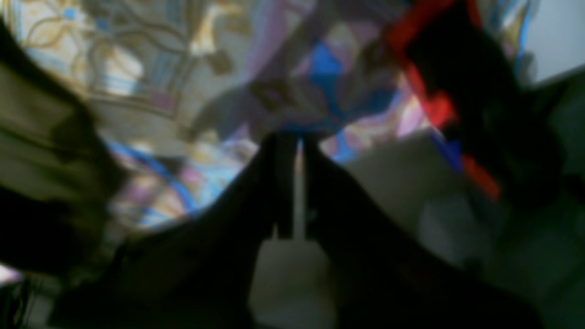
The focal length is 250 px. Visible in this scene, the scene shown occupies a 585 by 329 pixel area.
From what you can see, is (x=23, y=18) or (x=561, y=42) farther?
(x=561, y=42)

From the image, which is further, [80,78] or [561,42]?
[561,42]

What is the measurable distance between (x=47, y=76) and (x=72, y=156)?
0.04m

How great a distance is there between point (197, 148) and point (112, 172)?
4.0cm

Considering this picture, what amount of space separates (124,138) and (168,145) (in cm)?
1.7

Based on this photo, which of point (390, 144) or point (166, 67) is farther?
point (390, 144)

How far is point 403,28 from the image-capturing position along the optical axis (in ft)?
0.32

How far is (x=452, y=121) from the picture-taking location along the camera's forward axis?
0.388 ft

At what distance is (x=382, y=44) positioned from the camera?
0.10m

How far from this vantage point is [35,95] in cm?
8.7

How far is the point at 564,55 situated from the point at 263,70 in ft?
0.51

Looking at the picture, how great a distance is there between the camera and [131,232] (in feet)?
0.46

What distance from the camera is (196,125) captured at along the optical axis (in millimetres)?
107

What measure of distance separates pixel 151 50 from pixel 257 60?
0.118 ft

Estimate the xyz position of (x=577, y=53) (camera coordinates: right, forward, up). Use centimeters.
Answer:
(14.7, 12.6, 5.8)

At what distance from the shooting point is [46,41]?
0.254 feet

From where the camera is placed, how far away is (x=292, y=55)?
0.314 feet

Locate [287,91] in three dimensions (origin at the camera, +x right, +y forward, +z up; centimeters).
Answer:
(-0.2, 10.5, 3.1)

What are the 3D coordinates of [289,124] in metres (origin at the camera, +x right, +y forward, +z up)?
(-0.002, 0.115, 0.018)

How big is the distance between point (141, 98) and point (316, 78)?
0.07 m

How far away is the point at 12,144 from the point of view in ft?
0.31
